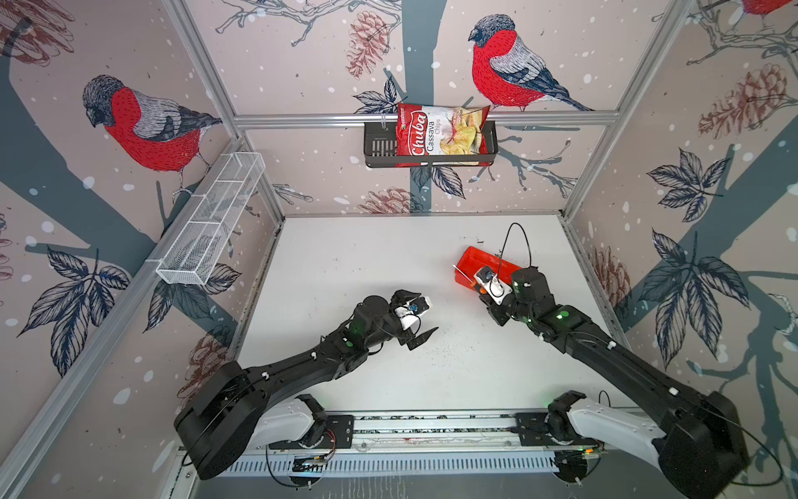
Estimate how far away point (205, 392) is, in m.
0.440
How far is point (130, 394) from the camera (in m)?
0.615
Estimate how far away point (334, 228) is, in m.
1.217
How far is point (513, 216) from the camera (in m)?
1.250
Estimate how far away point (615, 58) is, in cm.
84.0
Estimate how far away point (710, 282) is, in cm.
67.4
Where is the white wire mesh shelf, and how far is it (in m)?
(210, 216), 0.798 m
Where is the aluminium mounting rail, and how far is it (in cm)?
(459, 431), 75.7 cm
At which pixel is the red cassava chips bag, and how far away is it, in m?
(421, 129), 0.892 m
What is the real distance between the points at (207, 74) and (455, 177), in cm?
82.9
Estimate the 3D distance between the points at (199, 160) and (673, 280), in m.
1.291
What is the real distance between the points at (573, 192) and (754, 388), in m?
0.776
